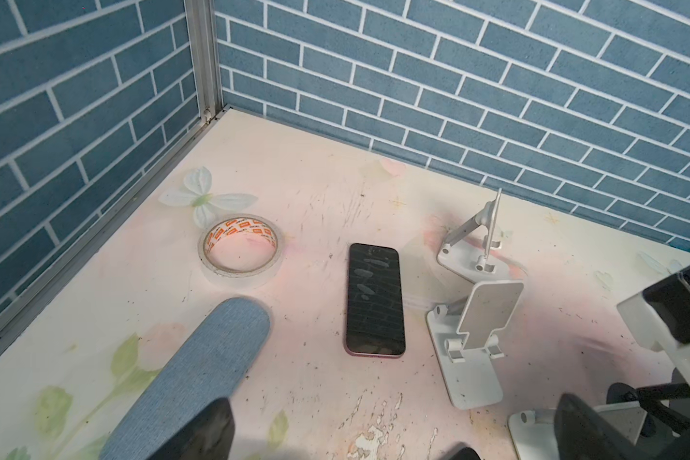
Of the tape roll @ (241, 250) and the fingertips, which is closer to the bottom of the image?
the fingertips

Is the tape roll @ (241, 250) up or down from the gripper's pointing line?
down

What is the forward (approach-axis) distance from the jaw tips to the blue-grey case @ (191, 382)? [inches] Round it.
5 in

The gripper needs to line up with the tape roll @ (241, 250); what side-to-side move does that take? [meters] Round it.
left by 0.19 m

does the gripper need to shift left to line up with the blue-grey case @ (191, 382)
yes

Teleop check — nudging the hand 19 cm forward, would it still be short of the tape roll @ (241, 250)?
yes

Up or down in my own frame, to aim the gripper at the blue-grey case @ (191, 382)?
down

